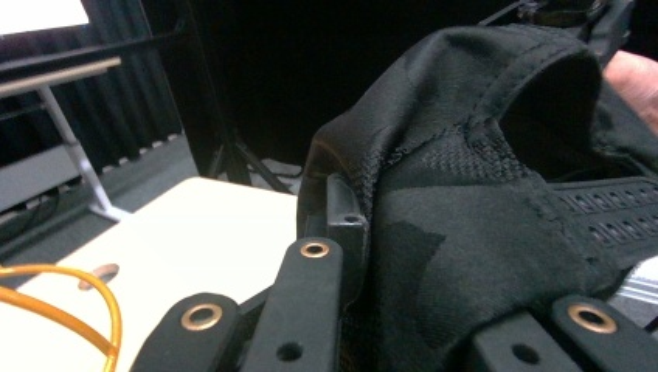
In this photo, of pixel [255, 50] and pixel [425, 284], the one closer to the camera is pixel [425, 284].
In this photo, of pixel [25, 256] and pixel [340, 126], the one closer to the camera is pixel [340, 126].
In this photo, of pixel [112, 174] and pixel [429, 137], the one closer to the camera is pixel [429, 137].
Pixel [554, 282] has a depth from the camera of 6.5 cm.
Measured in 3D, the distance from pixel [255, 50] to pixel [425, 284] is 142.7 cm.
